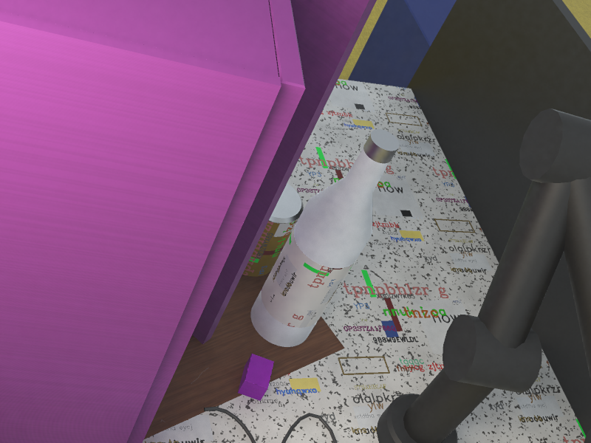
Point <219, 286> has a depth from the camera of 859 mm.
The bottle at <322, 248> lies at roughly 844 mm from the camera.
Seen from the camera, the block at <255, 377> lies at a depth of 887 mm.
